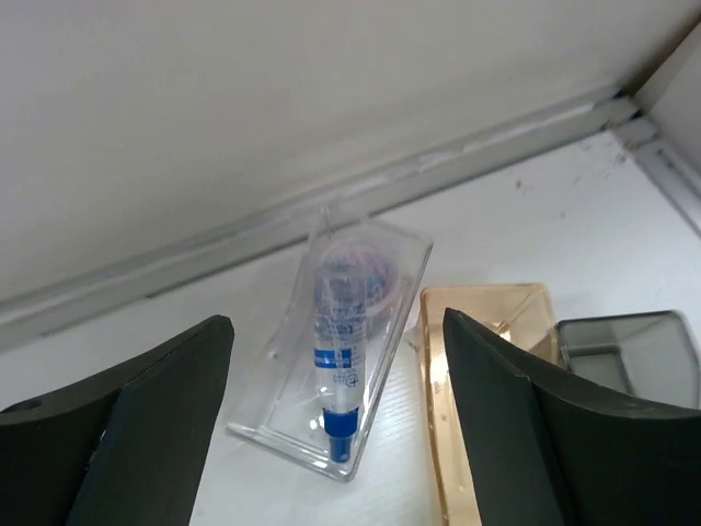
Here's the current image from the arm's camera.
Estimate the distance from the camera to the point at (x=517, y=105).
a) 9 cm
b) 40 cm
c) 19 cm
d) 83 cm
b) 40 cm
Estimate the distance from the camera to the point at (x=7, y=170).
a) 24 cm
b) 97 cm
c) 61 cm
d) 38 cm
a) 24 cm
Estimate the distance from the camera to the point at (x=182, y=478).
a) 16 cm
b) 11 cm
b) 11 cm
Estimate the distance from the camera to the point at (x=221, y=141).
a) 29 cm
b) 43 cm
a) 29 cm
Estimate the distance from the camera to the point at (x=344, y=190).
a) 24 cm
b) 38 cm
b) 38 cm
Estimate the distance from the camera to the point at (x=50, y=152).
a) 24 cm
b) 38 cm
a) 24 cm
